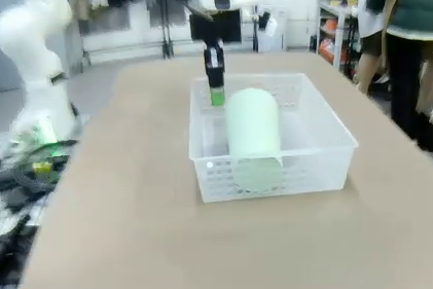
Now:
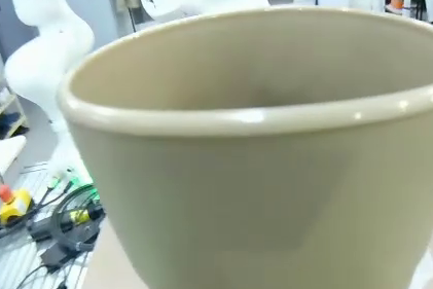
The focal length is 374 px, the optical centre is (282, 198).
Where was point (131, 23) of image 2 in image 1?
[79, 33]
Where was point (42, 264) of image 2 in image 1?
[5, 206]
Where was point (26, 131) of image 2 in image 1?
out of view
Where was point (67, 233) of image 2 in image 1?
[30, 178]
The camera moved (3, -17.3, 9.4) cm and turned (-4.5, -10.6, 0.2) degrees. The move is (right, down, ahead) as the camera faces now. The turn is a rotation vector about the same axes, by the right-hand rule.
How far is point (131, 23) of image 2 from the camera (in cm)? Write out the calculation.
In image 1: (79, 33)
Lens distortion: too large to triangulate
Depth ≈ 338.5 cm
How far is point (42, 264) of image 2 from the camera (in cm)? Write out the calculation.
In image 1: (5, 206)
Lens distortion: too large to triangulate
Depth ≈ 65.8 cm
